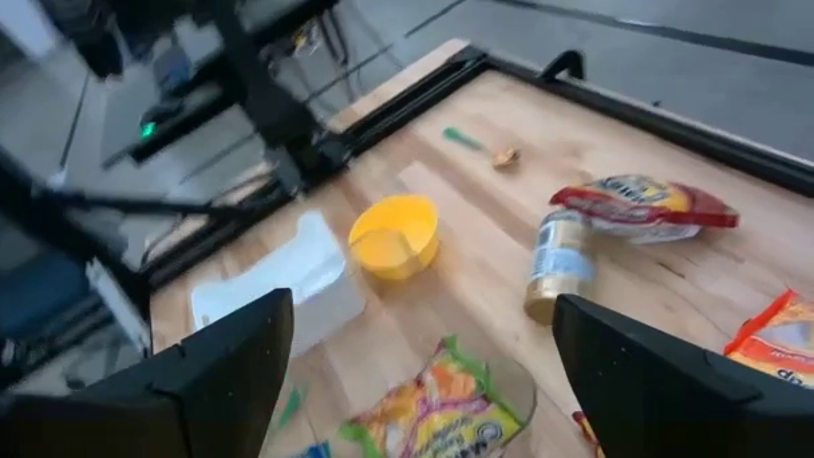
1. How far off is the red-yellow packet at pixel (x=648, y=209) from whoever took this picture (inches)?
15.7 in
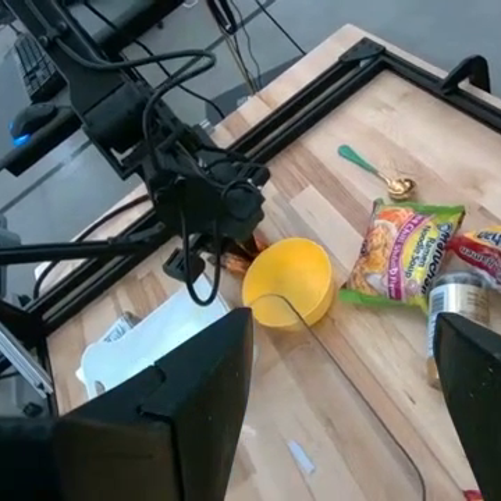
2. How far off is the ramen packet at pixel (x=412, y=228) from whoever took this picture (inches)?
20.6 in
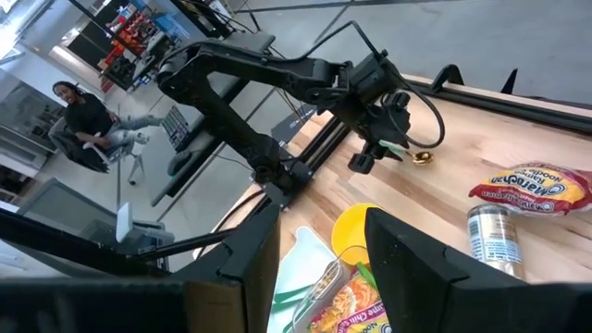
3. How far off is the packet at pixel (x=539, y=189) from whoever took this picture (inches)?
15.6 in
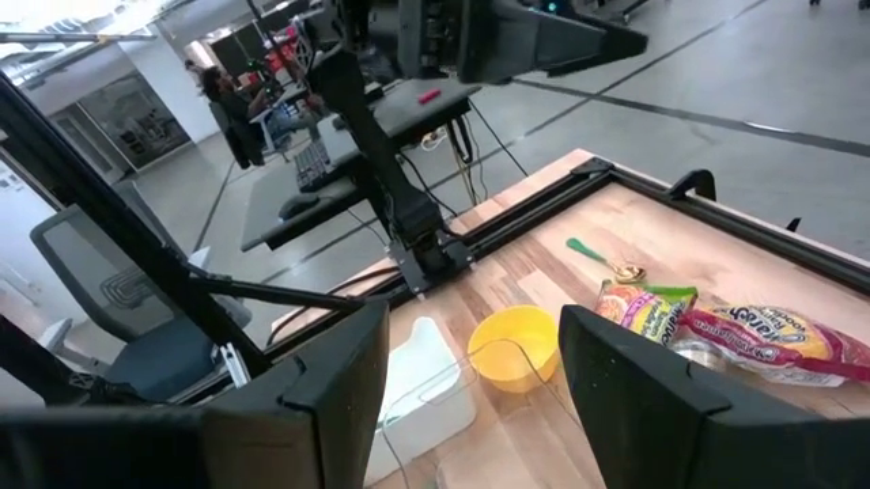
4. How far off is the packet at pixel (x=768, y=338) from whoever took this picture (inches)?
16.0 in
